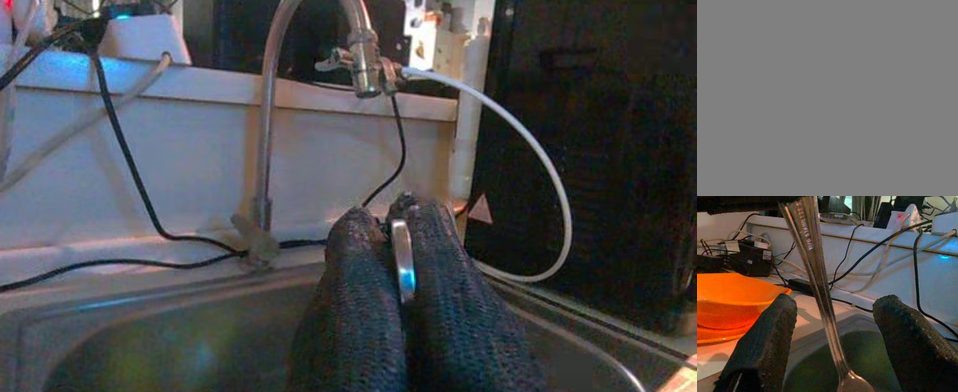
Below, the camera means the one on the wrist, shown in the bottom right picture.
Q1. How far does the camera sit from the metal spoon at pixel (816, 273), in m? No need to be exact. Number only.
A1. 0.08

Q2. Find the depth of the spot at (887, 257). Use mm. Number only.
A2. 494

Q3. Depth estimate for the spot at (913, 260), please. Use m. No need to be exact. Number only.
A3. 0.47

